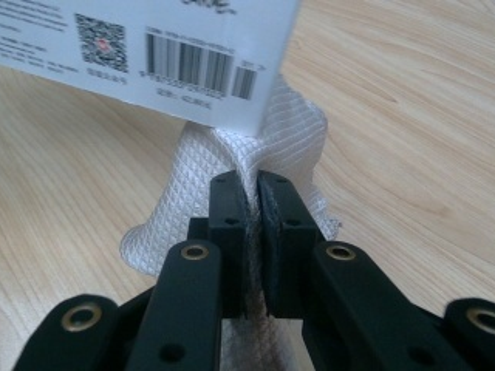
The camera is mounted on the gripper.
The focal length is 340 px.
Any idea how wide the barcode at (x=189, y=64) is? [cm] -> Width-wise, the barcode at (x=189, y=64) comes in at 1.1 centimetres.
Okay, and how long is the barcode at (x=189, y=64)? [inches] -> The length of the barcode at (x=189, y=64) is about 0.9 inches.
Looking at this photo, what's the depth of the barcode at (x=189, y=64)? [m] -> From the lens, the barcode at (x=189, y=64) is about 0.094 metres away.
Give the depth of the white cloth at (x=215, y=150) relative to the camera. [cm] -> The range from the camera to the white cloth at (x=215, y=150) is 10.8 centimetres.
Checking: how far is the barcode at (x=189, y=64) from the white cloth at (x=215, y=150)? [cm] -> The direct distance between the barcode at (x=189, y=64) and the white cloth at (x=215, y=150) works out to 2.8 centimetres.
